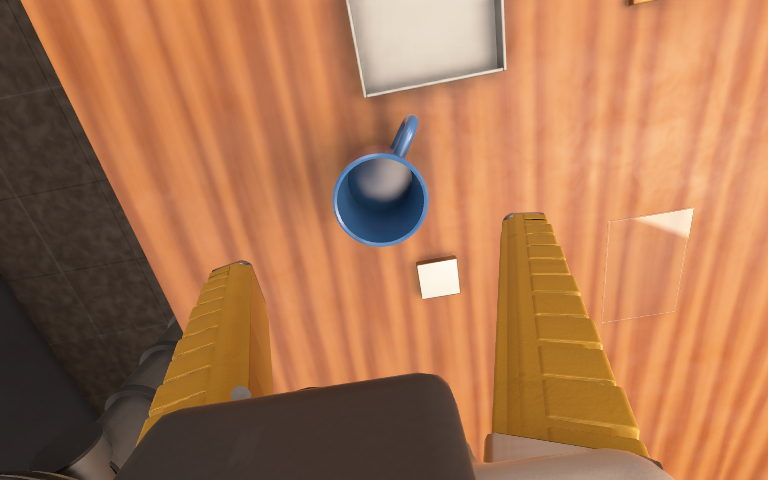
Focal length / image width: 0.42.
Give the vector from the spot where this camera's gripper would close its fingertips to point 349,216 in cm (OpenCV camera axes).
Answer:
(-3.1, -3.4, 15.9)

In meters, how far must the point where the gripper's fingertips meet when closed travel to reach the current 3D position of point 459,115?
0.25

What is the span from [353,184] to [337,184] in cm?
9.3

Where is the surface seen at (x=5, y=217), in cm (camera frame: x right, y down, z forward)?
(-148.1, -8.8, 131.5)

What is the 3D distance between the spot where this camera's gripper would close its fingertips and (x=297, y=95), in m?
0.26

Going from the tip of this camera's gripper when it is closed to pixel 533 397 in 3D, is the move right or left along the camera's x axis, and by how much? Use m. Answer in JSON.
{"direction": "right", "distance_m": 0.031}

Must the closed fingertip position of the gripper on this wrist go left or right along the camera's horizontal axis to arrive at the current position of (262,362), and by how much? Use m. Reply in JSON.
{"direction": "left", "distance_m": 0.038}

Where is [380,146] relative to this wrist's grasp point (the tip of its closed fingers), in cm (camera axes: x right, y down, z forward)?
(-0.1, -10.5, 16.9)

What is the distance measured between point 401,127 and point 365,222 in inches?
3.98

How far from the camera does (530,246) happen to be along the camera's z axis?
12.1 cm

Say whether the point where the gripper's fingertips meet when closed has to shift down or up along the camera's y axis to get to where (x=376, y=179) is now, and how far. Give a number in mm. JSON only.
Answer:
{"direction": "up", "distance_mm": 79}

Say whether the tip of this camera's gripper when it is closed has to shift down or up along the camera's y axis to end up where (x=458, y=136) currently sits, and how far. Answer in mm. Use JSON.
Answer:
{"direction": "up", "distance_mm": 124}

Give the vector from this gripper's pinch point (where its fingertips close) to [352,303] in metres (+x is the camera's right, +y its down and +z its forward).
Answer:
(-0.039, 0.072, 0.272)

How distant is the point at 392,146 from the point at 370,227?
86 millimetres

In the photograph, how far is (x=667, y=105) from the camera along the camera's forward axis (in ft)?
1.17

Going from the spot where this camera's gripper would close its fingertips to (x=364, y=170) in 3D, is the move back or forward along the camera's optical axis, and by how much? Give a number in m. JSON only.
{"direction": "forward", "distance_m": 0.202}

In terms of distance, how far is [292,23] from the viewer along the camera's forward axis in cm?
32.4

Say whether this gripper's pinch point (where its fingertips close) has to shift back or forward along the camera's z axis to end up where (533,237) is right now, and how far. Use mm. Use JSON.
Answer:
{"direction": "back", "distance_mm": 41}

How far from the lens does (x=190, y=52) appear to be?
33.2 cm

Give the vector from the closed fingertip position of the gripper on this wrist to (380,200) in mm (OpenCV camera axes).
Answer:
(-1, -56, 215)
